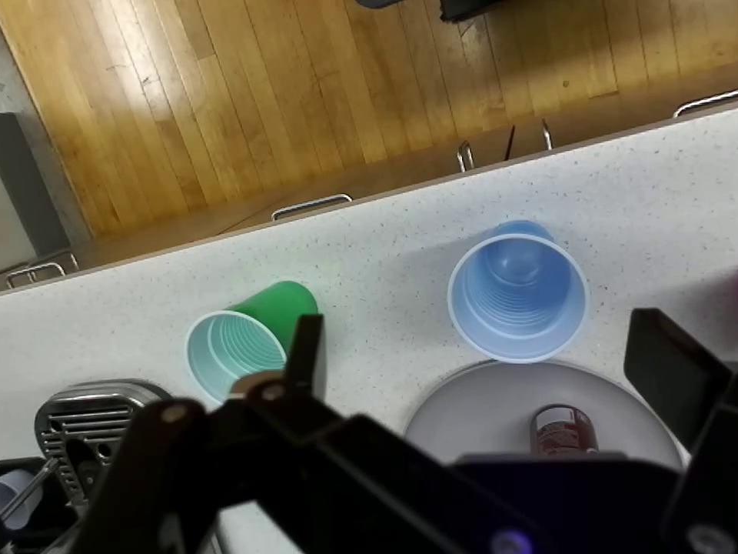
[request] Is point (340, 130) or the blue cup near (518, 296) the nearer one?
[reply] Pretty sure it's the blue cup near (518, 296).
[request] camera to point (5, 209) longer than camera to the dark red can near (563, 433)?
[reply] Yes.
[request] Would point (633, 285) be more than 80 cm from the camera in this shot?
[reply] No.
